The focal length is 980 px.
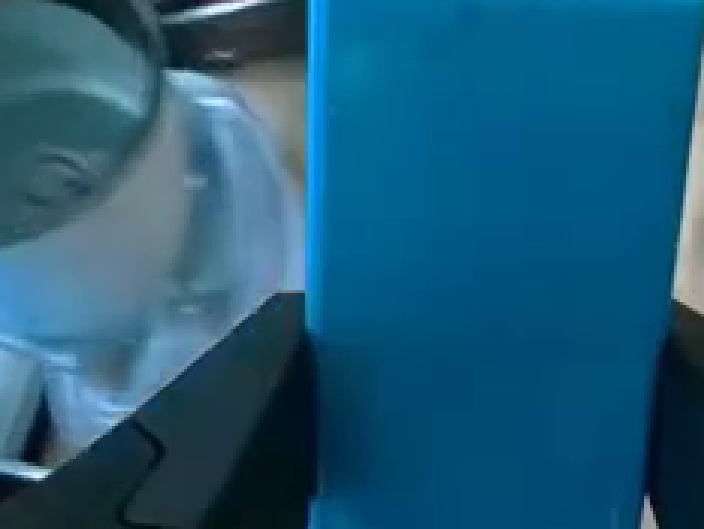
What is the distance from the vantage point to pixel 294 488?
9.4 centimetres

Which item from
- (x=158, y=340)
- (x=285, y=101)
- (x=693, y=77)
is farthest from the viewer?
(x=285, y=101)

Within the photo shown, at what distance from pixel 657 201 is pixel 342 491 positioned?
0.132ft

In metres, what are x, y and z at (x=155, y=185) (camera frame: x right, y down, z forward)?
(-0.059, -0.024, 0.295)

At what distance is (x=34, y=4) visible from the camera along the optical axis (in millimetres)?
318

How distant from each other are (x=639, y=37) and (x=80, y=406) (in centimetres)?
33.9

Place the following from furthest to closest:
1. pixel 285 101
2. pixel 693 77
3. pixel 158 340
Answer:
pixel 285 101
pixel 158 340
pixel 693 77

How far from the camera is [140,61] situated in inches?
12.42

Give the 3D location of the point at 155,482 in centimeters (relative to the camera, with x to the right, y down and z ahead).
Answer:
(-1.3, 1.5, 6.8)

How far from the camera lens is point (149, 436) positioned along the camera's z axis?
0.246 feet

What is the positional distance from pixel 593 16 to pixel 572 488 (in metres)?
0.044

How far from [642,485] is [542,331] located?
0.061 ft

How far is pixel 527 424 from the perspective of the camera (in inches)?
3.62

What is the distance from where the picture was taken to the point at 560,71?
0.082 metres

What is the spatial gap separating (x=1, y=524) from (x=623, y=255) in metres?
0.054

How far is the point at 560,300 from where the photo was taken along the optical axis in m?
0.088

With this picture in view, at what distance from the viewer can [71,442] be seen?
0.393 metres

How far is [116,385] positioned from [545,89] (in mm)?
320

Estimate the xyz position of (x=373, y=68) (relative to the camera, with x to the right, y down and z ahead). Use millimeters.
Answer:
(2, -17, 83)

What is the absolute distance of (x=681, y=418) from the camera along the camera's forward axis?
0.297ft

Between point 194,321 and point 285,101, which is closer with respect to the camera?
point 194,321

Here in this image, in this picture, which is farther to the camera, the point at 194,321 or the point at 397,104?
the point at 194,321

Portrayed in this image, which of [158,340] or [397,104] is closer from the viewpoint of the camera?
[397,104]
